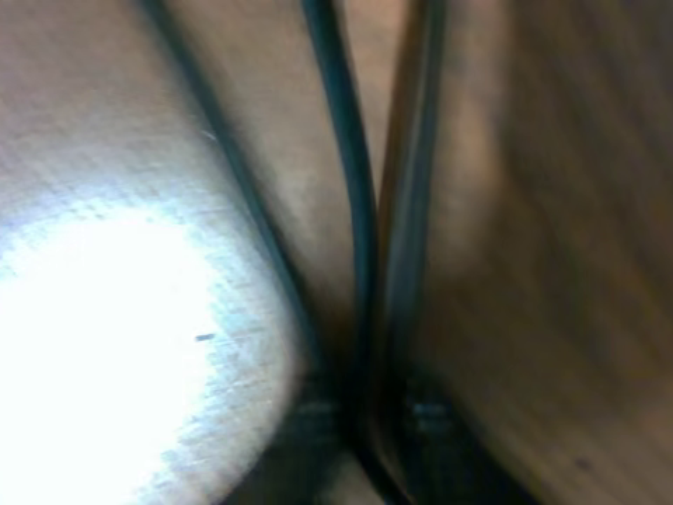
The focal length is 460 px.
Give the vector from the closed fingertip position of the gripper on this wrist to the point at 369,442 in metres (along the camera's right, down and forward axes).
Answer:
(0.003, 0.006, 0.002)

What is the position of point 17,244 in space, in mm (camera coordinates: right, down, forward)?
(-62, -2, 91)

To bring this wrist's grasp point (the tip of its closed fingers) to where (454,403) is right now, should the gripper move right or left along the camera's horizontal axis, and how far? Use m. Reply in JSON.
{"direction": "right", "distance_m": 0.022}

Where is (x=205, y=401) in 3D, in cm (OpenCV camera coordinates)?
(-2.8, 3.2, 9.8)

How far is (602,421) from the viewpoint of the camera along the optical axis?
0.337 feet

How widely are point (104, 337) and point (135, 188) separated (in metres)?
0.031

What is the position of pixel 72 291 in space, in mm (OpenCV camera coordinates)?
(-53, 8, 93)

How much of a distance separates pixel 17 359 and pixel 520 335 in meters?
0.105

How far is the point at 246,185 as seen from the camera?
90mm

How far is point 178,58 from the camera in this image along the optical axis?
86mm

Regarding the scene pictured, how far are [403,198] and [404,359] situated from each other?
0.034 metres

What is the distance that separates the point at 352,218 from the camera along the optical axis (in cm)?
9.2

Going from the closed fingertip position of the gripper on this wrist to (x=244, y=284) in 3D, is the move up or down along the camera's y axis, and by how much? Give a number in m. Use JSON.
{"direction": "up", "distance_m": 0.028}

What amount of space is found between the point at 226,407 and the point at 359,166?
58mm

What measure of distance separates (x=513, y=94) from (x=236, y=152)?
56mm

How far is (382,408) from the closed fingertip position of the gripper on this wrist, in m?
0.006

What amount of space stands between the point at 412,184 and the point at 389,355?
36mm

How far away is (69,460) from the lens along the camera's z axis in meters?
0.099

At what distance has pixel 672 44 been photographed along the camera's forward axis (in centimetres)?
8.9

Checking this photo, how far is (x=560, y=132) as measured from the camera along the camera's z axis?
9.1cm

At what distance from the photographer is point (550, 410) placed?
10.2cm

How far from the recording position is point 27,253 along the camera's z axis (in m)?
0.091
